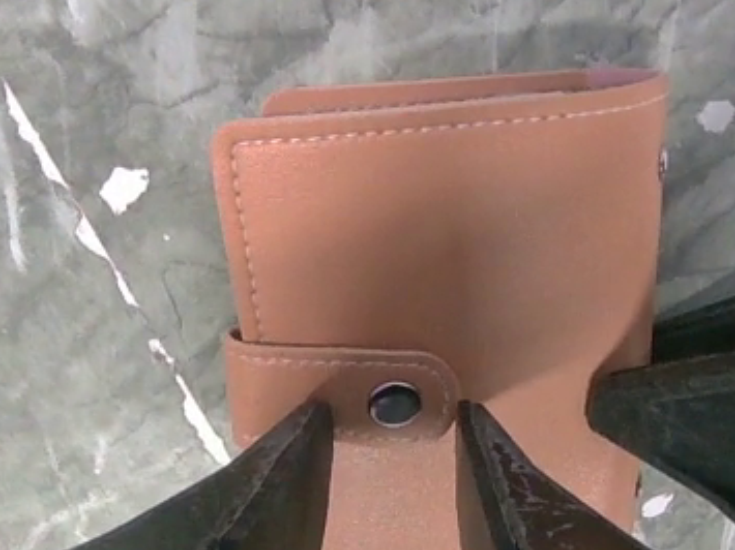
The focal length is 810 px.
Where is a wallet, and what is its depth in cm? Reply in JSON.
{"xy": [446, 238], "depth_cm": 13.9}
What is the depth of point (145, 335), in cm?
14.9
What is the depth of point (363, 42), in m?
0.14
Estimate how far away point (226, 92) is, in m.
0.14
